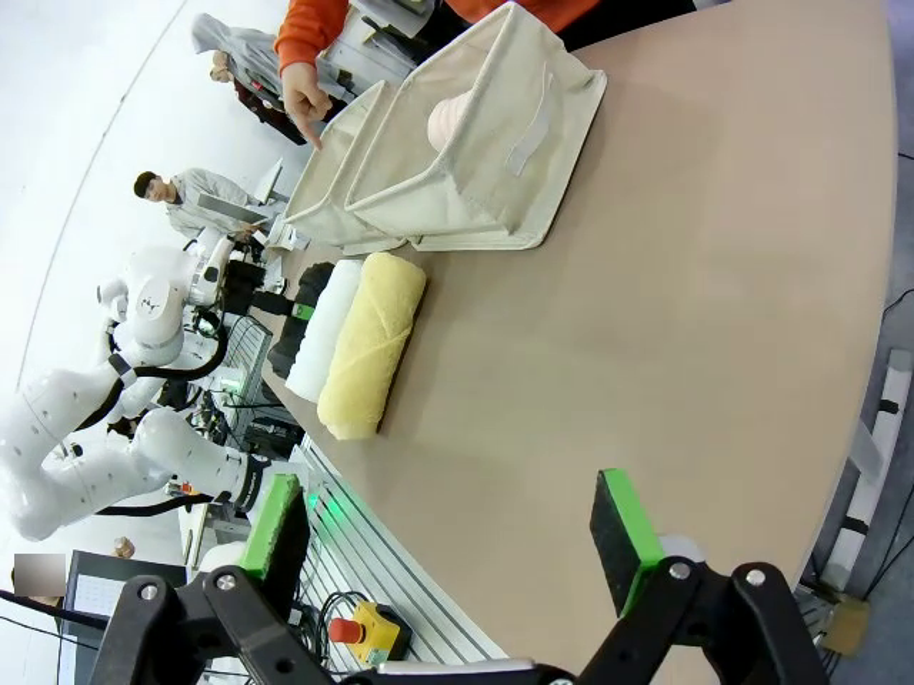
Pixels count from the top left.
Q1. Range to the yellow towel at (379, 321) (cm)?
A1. 59.0 centimetres

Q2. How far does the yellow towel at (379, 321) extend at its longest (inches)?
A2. 8.7 inches

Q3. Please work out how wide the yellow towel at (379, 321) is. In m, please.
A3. 0.077 metres

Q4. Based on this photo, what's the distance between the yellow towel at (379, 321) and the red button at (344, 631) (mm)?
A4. 425 millimetres

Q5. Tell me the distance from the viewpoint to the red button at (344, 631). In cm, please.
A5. 62.9 centimetres

